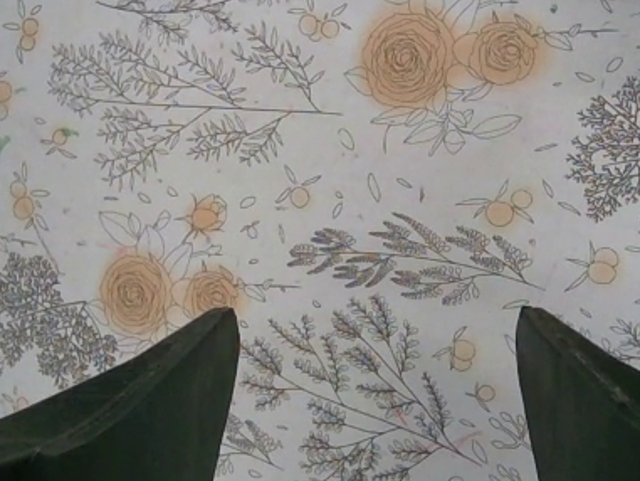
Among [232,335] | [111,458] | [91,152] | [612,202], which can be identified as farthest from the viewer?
[91,152]

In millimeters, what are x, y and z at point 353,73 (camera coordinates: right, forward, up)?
(15, 290, 73)

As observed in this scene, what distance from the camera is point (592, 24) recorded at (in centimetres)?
25.5

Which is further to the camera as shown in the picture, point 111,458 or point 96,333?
point 96,333

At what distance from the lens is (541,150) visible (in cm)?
26.4

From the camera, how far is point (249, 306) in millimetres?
311

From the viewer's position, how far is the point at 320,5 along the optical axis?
294 mm

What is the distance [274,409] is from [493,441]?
100mm

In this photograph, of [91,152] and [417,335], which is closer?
[417,335]

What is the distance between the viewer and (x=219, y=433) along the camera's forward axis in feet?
0.45

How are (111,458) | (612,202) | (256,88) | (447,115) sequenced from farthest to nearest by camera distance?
(256,88), (447,115), (612,202), (111,458)

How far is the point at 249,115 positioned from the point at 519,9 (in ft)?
0.42

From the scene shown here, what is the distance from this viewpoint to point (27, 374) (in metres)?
0.35

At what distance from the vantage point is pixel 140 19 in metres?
0.33

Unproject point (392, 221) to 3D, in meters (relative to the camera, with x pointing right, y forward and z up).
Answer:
(0.032, 0.286, 0.008)

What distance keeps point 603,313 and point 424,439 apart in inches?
3.70

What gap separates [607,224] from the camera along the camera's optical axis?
25.6cm

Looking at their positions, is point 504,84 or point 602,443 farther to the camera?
point 504,84

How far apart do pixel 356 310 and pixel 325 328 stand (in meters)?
0.02

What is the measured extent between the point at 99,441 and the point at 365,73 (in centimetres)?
23.3

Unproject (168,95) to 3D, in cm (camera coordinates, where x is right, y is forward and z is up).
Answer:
(-7.1, 32.1, 6.9)

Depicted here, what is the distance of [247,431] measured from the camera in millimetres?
314

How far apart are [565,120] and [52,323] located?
0.875ft
